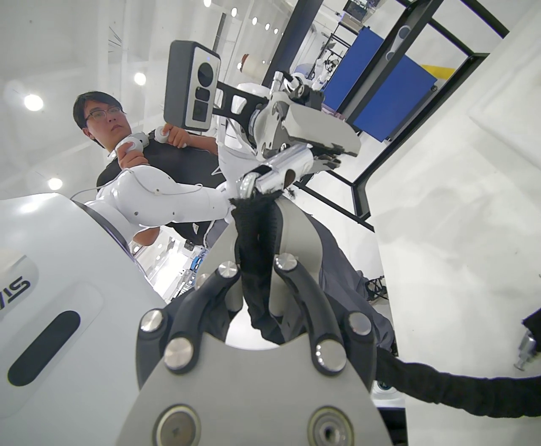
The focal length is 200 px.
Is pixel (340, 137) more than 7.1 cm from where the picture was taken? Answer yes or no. Yes.
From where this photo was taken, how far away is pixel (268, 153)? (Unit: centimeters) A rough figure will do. ~19 cm.
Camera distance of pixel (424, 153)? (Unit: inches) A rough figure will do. ~19 in.
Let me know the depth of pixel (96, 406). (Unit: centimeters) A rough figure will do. ~18 cm.
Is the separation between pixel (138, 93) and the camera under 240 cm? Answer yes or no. No.
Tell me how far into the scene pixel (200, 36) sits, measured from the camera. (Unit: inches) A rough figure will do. ~162 in.
